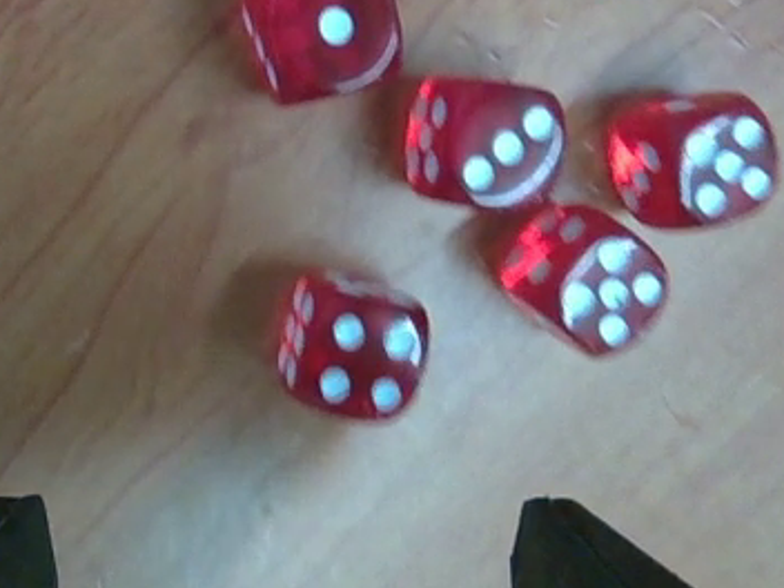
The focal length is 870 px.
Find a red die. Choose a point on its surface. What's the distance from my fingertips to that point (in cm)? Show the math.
Where the fingertips would meet: at (285, 554), depth ≈ 9.5 cm
Red die: at (319, 18), depth ≈ 9.9 cm
Forward = object depth − fingertip depth = 9.9 − 9.5 = 0.4 cm
Right of the fingertips ≈ 0.4 cm
Down from the fingertips ≈ -6.0 cm
Distance = √(forward² + right² + down²) = √(0.4² + 0.4² + (-6.0)²) = 6.0 cm
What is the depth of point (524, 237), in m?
0.120
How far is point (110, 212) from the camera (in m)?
0.114
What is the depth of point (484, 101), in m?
0.105
